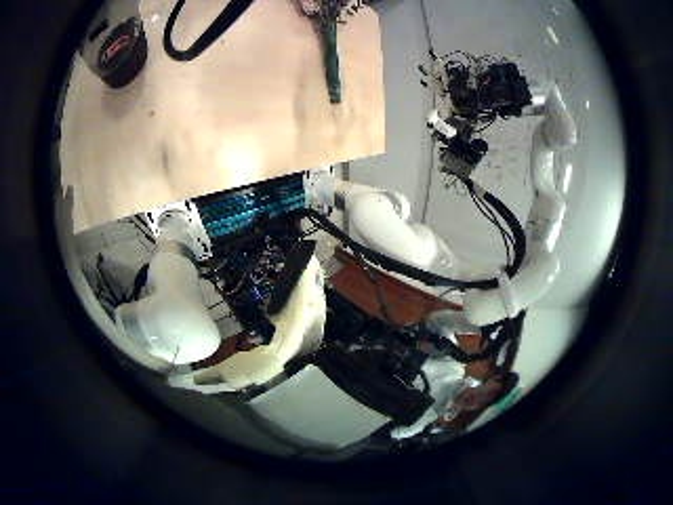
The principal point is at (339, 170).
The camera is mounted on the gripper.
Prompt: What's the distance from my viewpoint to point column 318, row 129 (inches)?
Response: Approx. 18.9in.

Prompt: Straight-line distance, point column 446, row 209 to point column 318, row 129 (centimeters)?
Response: Approx. 106.9cm.

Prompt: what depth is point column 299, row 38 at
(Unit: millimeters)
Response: Approx. 366mm.

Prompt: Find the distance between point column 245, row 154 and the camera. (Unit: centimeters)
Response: Approx. 33.8cm.

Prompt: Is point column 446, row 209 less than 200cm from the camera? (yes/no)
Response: Yes.

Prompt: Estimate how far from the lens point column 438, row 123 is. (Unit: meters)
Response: Approx. 0.225m.

